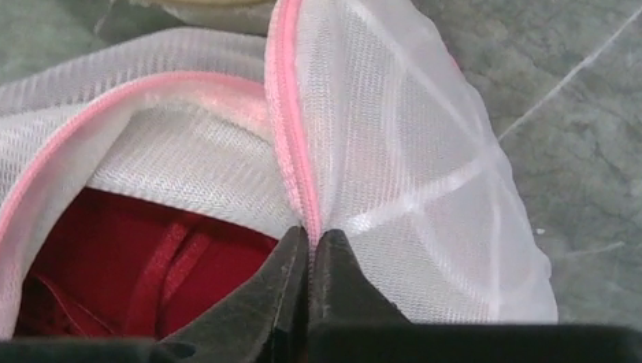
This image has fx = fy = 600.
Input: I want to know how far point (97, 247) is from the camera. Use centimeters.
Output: 17.6 cm
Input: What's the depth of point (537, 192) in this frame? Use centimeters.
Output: 27.3 cm
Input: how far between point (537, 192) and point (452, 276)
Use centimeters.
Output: 13.1 cm
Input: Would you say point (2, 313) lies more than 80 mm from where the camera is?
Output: Yes
